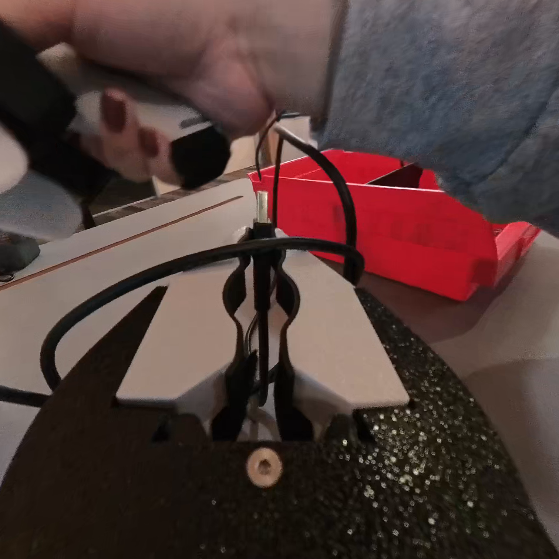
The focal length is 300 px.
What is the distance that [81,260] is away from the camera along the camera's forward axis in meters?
0.46

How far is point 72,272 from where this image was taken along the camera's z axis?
429mm

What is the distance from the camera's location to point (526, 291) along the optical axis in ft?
0.94

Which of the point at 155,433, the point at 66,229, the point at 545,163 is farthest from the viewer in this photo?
the point at 66,229

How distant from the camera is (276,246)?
0.365ft

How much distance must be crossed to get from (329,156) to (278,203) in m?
0.19

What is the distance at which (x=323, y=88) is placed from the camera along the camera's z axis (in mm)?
115

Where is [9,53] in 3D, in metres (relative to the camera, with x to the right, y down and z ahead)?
(-0.081, -0.068, 0.079)

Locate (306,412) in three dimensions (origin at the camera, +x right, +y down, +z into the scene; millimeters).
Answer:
(6, 33, 77)

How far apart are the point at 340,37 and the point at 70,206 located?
5.59 inches

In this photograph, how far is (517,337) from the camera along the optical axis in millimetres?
240

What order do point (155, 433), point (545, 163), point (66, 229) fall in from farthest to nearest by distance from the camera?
point (66, 229)
point (545, 163)
point (155, 433)

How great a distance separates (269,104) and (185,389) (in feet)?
0.38

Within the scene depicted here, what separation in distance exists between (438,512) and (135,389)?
59mm

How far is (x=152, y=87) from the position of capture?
4.62 inches

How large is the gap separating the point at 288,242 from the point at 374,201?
0.20 metres

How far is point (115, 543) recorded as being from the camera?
0.04 meters

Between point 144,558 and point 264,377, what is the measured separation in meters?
0.12

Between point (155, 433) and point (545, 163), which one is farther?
point (545, 163)

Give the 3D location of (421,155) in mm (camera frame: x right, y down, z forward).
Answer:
(62, -55, 132)

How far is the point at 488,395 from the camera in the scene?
20.1cm
